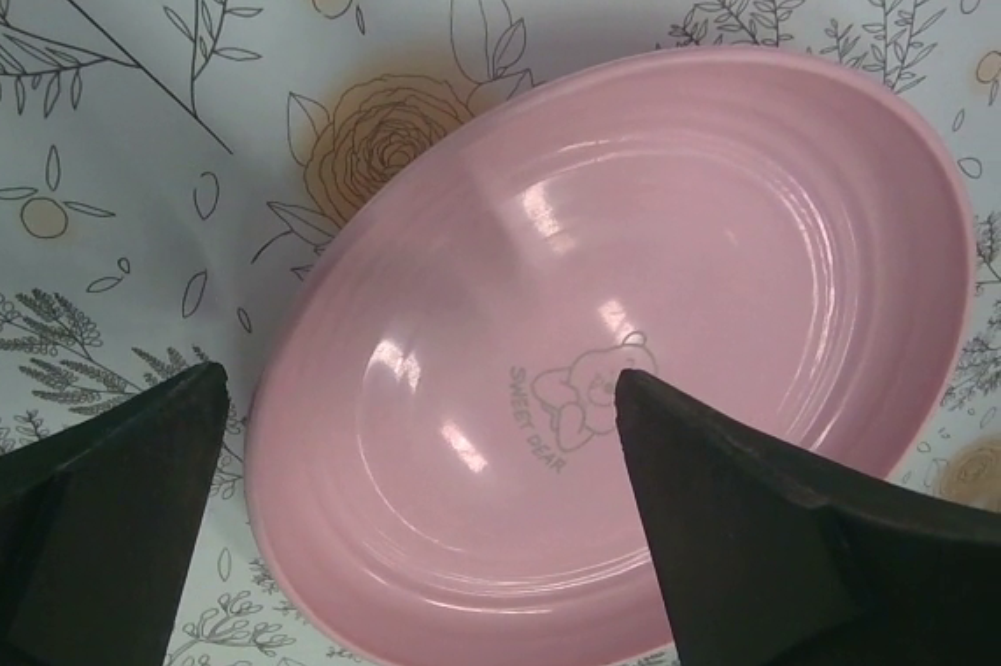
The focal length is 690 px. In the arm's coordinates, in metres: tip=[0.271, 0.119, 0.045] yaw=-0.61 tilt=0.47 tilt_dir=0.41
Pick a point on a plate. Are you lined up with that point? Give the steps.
Plate: at (633, 346)
Spot straight below the gripper: (390, 319)
Gap right in the image ≈ 0.068 m
Gap up in the image ≈ -0.016 m
Image right, in the arm's axes = (cos(yaw), sin(yaw)) = (cos(-0.61), sin(-0.61)) = (0.820, -0.573)
Image up, in the arm's axes = (-sin(yaw), cos(yaw)) = (0.573, 0.820)
Move = gap right × image right + gap up × image up = 0.068 × (0.820, -0.573) + (-0.016) × (0.573, 0.820) = (0.047, -0.052) m
Target = tip + move = (0.271, 0.119) + (0.047, -0.052) = (0.318, 0.067) m
Distance to move = √(0.047² + (-0.052)²) = 0.070 m
Lined up (within 0.02 m)? 0.070 ≥ 0.02, so no
